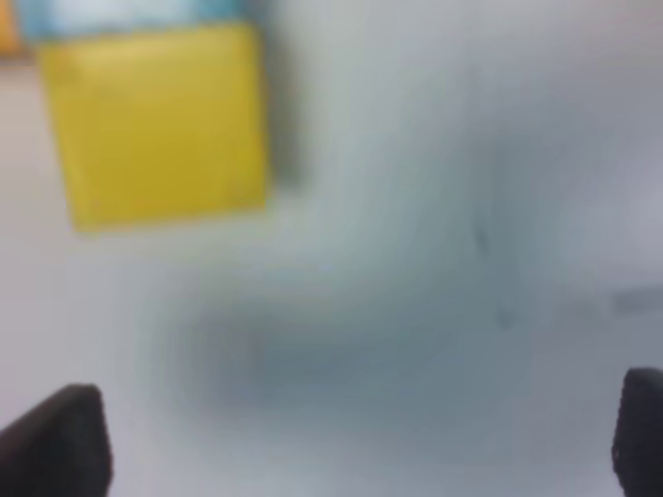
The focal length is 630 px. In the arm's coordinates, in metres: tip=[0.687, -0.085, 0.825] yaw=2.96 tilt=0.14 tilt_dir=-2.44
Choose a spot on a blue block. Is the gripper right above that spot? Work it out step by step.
Blue block: at (45, 20)
Where the gripper would land: (312, 279)
Gap right in the picture ≈ -0.054 m
Gap up in the picture ≈ 0.069 m
Picture right, in the arm's axes = (cos(yaw), sin(yaw)) = (cos(2.96), sin(2.96)) = (-0.984, 0.181)
Picture up, in the arm's axes = (-sin(yaw), cos(yaw)) = (-0.181, -0.984)
Move = gap right · picture right + gap up · picture up = -0.054 · (-0.984, 0.181) + 0.069 · (-0.181, -0.984) = (0.041, -0.078) m
New position = tip + move = (0.687, -0.085) + (0.041, -0.078) = (0.728, -0.163) m
Distance to move = √(0.041² + (-0.078)²) = 0.088 m
Lined up (within 0.02 m)? 0.088 ≥ 0.02, so no
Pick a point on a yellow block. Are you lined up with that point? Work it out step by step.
Yellow block: at (160, 113)
Where the gripper would land: (312, 279)
Gap right in the picture ≈ -0.035 m
Gap up in the picture ≈ 0.053 m
Picture right, in the arm's axes = (cos(yaw), sin(yaw)) = (cos(2.96), sin(2.96)) = (-0.984, 0.181)
Picture up, in the arm's axes = (-sin(yaw), cos(yaw)) = (-0.181, -0.984)
Move = gap right · picture right + gap up · picture up = -0.035 · (-0.984, 0.181) + 0.053 · (-0.181, -0.984) = (0.025, -0.058) m
New position = tip + move = (0.687, -0.085) + (0.025, -0.058) = (0.712, -0.143) m
Distance to move = √(0.025² + (-0.058)²) = 0.063 m
Lined up (within 0.02 m)? 0.063 ≥ 0.02, so no
